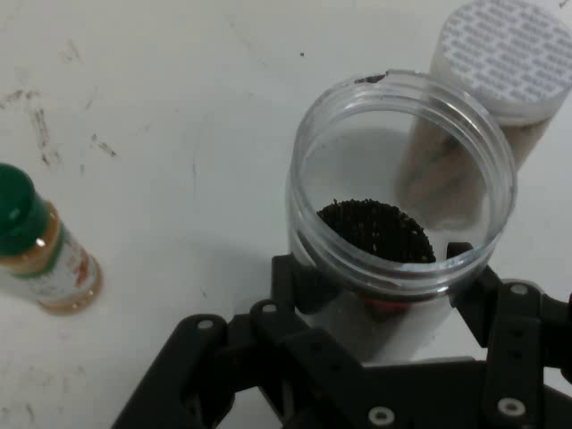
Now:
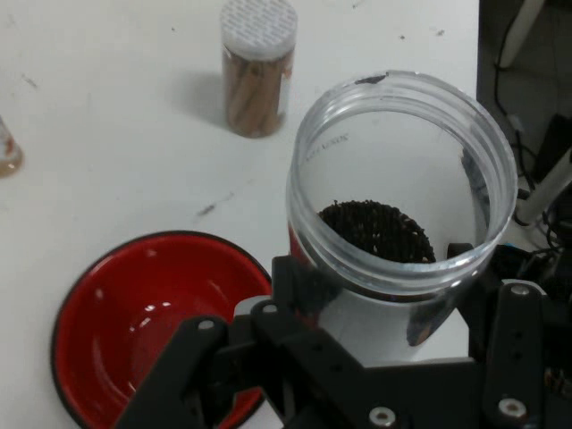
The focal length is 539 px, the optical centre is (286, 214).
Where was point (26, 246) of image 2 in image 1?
out of view
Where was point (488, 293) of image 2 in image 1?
on the gripper
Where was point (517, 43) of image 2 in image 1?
out of view
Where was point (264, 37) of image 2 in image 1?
[528, 86]
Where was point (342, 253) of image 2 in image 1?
moved
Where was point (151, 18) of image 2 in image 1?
[270, 43]
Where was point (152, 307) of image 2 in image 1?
out of view
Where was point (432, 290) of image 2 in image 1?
moved
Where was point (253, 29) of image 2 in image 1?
[504, 74]
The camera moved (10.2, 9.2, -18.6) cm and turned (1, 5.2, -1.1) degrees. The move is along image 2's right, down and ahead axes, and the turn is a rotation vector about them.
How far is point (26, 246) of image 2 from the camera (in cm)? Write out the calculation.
Same point in image 1: out of view, so can't triangulate
Depth by eye ~ 45.0 cm
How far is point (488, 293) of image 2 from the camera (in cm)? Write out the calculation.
Same point in image 1: it moves with the camera, so can't triangulate
Depth by eye ~ 15.8 cm
